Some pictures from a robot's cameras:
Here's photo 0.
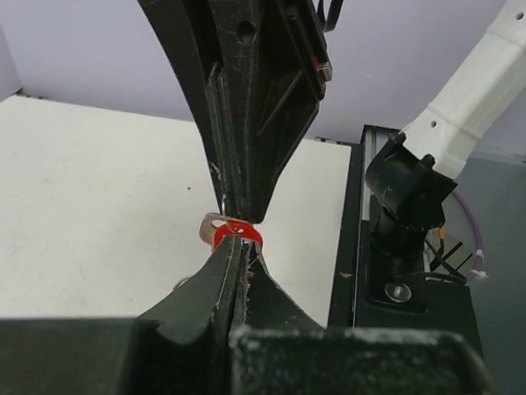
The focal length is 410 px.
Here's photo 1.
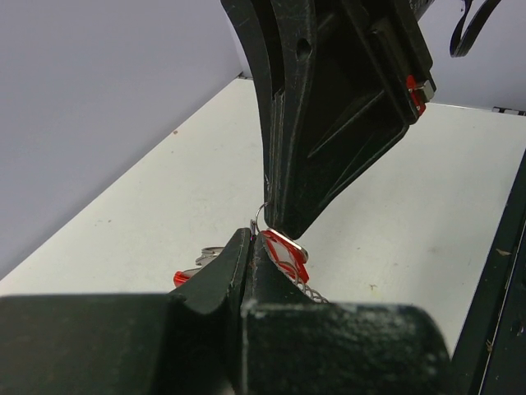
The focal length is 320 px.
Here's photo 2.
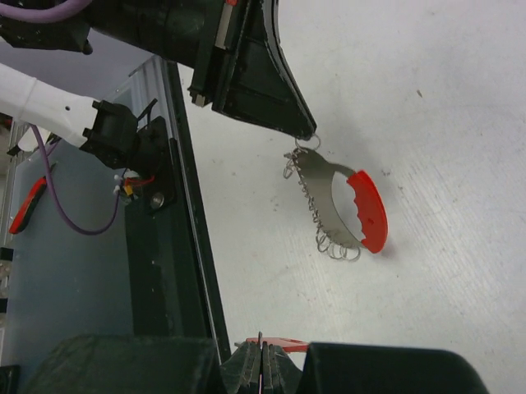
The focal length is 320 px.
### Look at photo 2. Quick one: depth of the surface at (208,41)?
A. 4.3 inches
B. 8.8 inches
B. 8.8 inches

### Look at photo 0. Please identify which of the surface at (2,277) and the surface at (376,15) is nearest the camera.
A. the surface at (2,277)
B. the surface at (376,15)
A. the surface at (2,277)

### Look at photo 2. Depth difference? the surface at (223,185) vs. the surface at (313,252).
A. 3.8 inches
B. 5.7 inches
A. 3.8 inches

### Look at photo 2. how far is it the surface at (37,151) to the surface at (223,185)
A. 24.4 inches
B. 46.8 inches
A. 24.4 inches

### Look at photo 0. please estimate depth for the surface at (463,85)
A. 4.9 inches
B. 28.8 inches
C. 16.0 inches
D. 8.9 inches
C. 16.0 inches

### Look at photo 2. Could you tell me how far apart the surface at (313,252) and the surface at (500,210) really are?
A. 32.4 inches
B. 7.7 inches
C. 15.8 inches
B. 7.7 inches

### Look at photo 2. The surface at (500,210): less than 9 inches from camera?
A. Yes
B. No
B. No

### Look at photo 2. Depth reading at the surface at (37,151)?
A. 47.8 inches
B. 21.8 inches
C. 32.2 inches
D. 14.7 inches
C. 32.2 inches

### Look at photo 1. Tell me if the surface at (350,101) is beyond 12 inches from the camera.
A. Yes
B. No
B. No

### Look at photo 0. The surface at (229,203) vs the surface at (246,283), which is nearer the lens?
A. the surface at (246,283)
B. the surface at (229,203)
A. the surface at (246,283)

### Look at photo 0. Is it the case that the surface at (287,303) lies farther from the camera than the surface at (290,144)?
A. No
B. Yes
A. No

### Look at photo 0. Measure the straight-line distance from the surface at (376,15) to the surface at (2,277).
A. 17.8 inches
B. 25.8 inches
B. 25.8 inches

